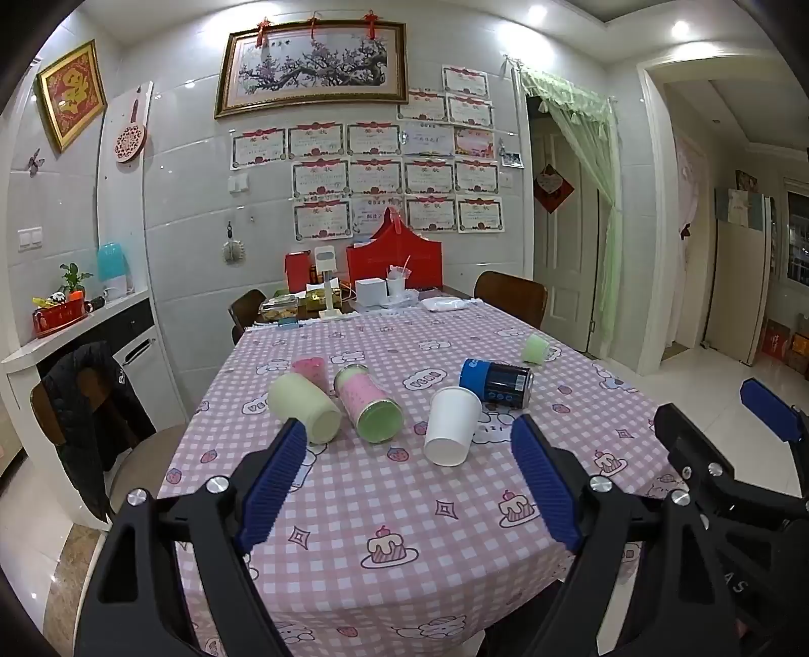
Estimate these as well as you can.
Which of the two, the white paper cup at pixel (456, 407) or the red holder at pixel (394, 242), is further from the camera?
The red holder sits farther back.

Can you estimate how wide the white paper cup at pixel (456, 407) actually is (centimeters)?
Best guess: 5.8 centimeters.

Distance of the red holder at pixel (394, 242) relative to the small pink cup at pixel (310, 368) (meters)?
Somewhere around 0.913 meters.

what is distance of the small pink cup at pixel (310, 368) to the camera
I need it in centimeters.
The camera is 49.3 centimeters from the small pink cup at pixel (310, 368).

